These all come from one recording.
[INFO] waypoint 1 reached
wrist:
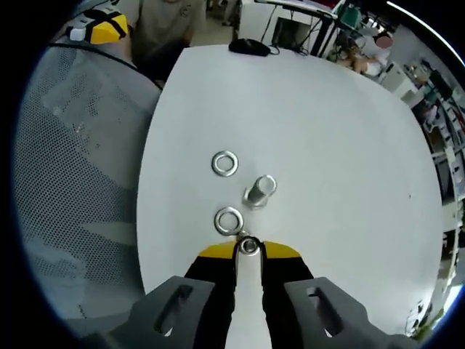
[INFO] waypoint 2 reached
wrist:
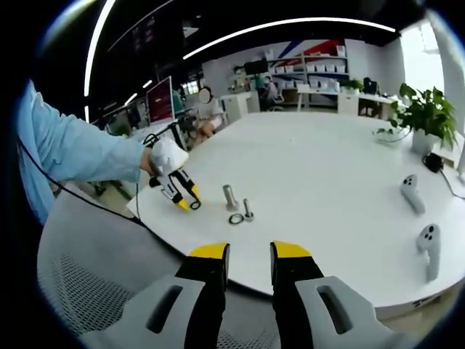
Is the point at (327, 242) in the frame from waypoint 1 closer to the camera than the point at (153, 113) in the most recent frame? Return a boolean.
True
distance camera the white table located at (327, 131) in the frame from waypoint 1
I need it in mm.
246 mm
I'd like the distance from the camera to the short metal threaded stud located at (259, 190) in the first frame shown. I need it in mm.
131 mm
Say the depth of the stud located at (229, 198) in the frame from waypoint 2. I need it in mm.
359 mm
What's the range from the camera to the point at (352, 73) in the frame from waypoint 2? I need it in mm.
3120 mm
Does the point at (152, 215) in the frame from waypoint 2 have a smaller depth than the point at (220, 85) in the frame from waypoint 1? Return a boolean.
False
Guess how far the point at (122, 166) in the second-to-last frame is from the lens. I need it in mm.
190 mm
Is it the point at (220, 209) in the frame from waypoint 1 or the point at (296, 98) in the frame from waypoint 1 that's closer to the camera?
The point at (220, 209) in the frame from waypoint 1
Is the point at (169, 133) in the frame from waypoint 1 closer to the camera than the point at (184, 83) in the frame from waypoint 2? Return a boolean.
True
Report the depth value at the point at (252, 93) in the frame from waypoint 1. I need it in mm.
258 mm
